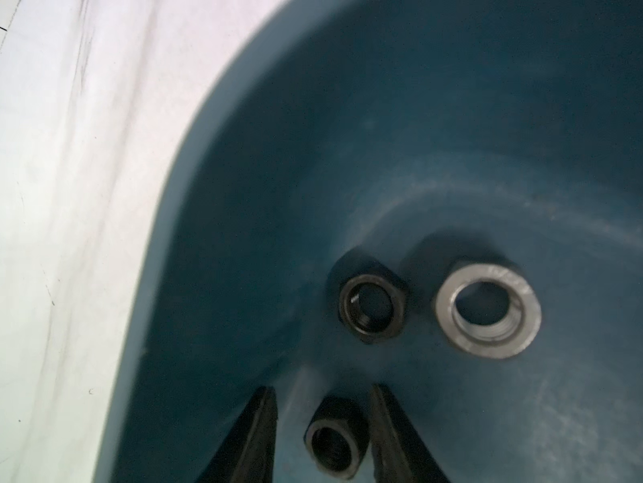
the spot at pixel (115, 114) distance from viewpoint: 14.0 centimetres
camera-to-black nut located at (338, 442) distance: 9.6 centimetres
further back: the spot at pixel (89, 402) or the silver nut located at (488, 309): the spot at pixel (89, 402)
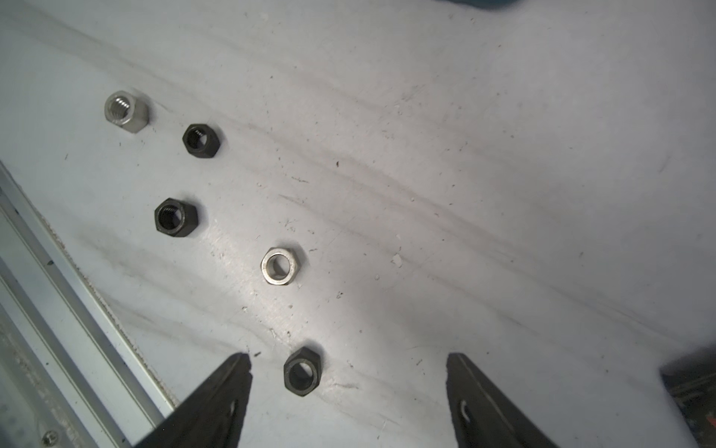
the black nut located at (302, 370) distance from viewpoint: 16.9 centimetres
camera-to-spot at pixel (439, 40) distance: 19.0 centimetres
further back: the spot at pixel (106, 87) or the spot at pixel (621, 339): the spot at pixel (106, 87)
